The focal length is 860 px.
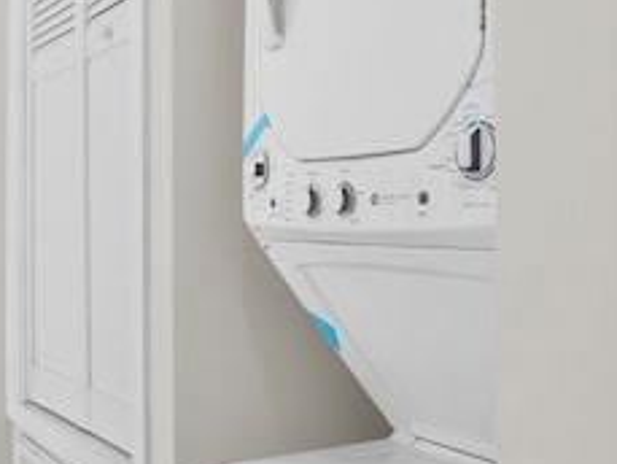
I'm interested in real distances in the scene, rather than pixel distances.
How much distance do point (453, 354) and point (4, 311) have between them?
1770 millimetres

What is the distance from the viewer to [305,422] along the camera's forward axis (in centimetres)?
171

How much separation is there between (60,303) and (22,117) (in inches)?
23.3

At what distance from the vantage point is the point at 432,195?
3.36 feet

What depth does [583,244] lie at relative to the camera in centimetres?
73

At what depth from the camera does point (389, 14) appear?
109 cm

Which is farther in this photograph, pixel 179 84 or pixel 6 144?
pixel 6 144

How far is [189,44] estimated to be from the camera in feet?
5.21

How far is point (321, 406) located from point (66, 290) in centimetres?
79

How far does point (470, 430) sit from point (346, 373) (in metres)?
0.50

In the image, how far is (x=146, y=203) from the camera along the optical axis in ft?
5.48

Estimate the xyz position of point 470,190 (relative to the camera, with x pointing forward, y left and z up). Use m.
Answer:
(0.97, -0.19, 0.05)

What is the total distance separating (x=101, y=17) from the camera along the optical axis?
1.96 meters

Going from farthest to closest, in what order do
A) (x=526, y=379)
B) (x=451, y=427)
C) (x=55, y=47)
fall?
1. (x=55, y=47)
2. (x=451, y=427)
3. (x=526, y=379)

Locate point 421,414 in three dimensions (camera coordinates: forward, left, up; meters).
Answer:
(1.41, -0.19, -0.30)

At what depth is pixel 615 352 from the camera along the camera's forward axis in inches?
27.5

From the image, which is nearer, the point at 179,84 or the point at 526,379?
the point at 526,379

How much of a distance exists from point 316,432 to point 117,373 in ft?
1.53

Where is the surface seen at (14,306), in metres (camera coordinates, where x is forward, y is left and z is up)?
(2.53, 0.83, -0.21)

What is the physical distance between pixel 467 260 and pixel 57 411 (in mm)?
1538

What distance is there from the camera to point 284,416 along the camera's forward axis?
1687 millimetres

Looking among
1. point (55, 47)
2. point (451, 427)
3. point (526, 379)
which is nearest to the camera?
point (526, 379)

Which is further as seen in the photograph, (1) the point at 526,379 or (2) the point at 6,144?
(2) the point at 6,144
